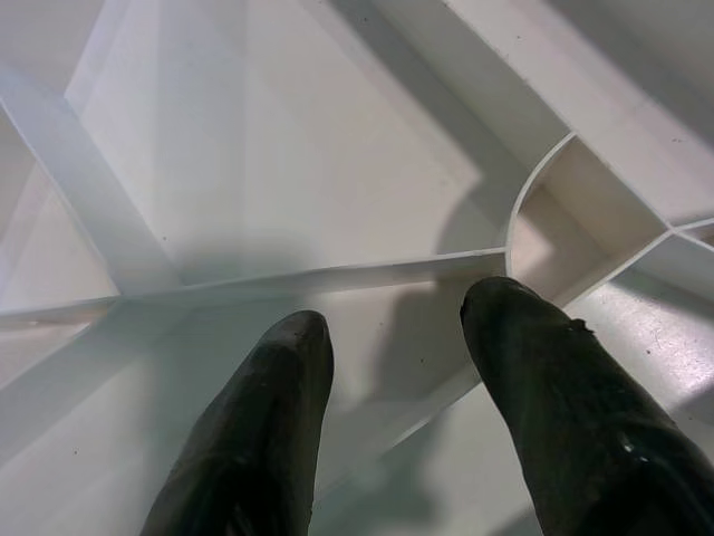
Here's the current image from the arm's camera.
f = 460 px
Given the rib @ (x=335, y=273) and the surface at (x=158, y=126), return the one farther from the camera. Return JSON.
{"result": "surface at (x=158, y=126)"}
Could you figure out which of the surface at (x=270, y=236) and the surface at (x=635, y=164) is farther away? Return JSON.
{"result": "surface at (x=270, y=236)"}
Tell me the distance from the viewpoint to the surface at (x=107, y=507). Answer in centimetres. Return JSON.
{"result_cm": 14.3}
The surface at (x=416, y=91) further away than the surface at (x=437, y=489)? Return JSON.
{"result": true}
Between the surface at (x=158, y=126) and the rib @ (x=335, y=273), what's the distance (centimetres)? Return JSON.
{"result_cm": 9.5}
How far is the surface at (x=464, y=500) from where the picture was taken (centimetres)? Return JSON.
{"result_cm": 11.8}
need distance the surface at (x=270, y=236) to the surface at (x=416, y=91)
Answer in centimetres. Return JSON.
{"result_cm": 6.8}
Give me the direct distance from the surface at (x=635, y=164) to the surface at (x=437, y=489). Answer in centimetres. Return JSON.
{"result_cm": 10.4}
